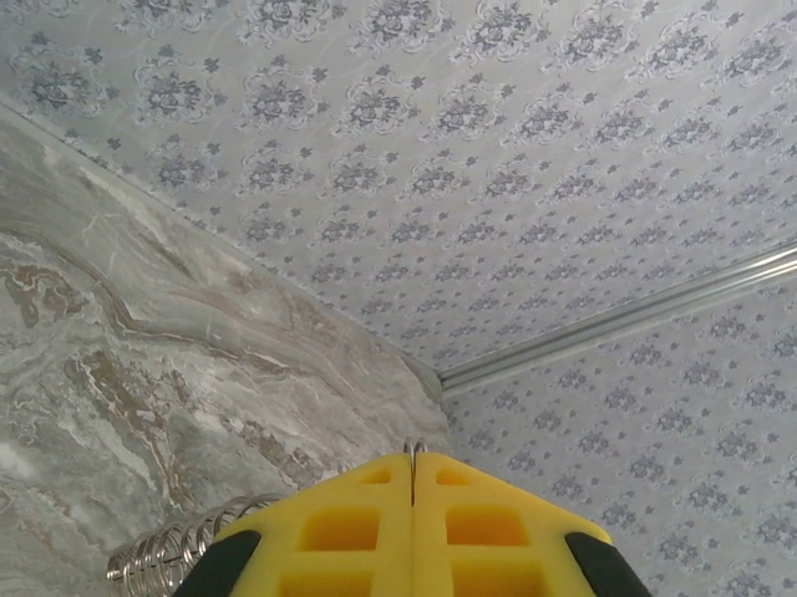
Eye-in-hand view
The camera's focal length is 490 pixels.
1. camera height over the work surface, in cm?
~35.7 cm
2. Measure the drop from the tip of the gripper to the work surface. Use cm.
~31.0 cm
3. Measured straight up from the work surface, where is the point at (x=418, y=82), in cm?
~27.6 cm
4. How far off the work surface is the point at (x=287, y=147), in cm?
~13.6 cm
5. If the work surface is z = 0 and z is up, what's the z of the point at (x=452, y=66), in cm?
~30.8 cm
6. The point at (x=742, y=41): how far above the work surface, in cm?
~54.3 cm
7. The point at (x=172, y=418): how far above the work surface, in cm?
~0.0 cm
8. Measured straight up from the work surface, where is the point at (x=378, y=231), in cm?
~13.3 cm
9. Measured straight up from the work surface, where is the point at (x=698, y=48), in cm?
~50.6 cm
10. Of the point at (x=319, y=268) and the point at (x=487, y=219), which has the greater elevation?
The point at (x=487, y=219)
